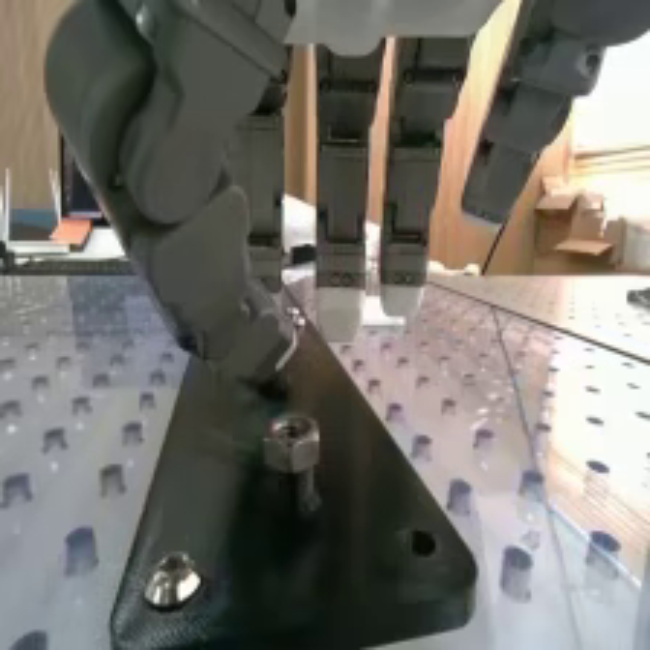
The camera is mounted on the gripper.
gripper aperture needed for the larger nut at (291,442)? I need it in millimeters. 12
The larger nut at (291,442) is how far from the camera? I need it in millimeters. 88
